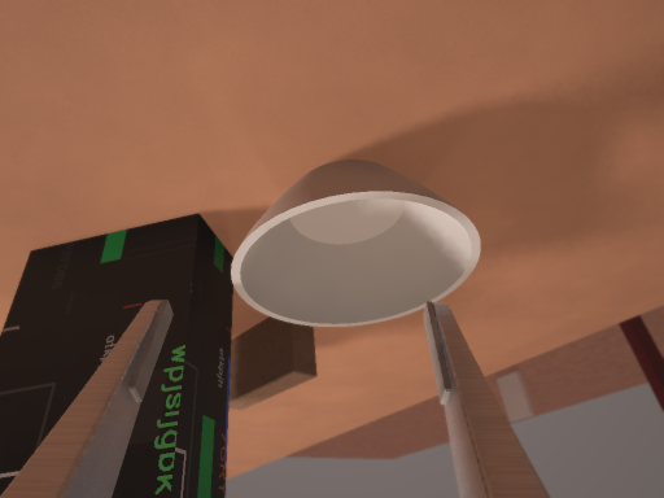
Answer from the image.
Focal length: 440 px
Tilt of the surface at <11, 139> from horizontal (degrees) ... 0
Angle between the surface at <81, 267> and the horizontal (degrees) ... 90
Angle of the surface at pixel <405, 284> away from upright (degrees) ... 30
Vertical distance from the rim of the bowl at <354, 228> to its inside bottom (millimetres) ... 33
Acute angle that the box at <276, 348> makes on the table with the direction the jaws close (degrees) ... 46
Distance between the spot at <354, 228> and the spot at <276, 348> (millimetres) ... 102
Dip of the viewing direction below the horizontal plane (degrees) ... 34
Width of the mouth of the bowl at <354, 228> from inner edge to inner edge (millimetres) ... 91
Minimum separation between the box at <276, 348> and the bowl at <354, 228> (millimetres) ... 48
